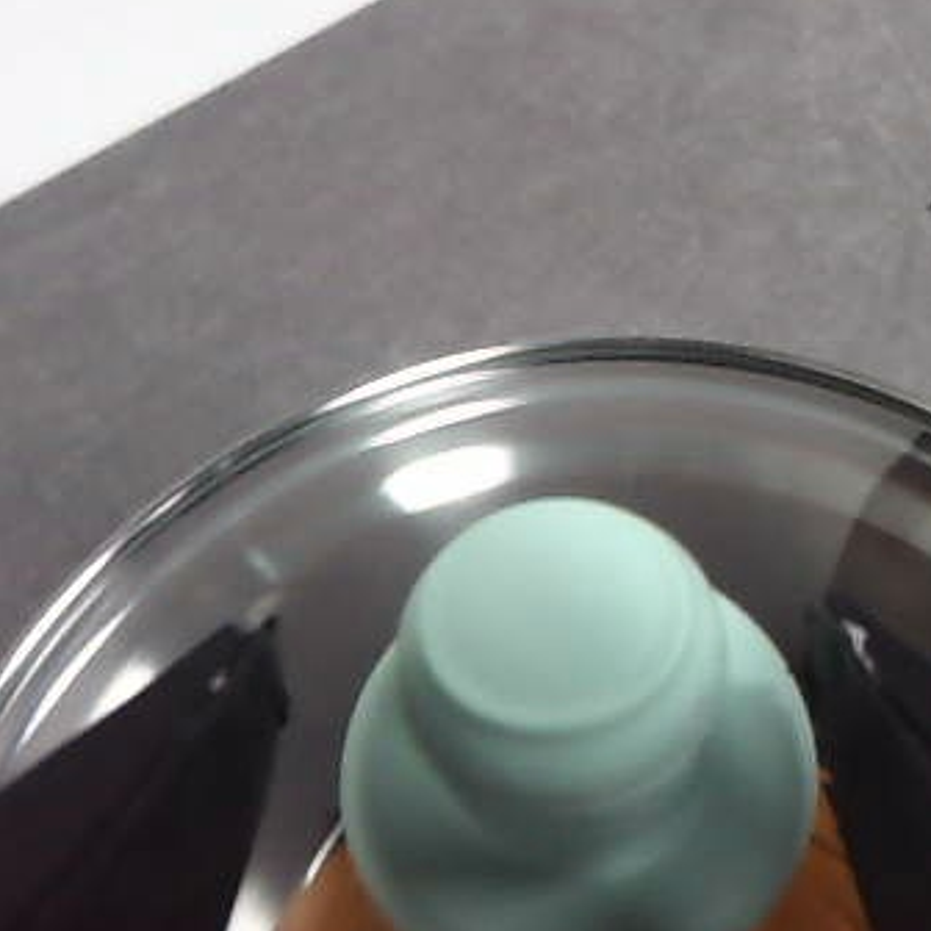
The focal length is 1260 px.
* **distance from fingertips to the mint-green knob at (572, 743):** 1.4 centimetres.
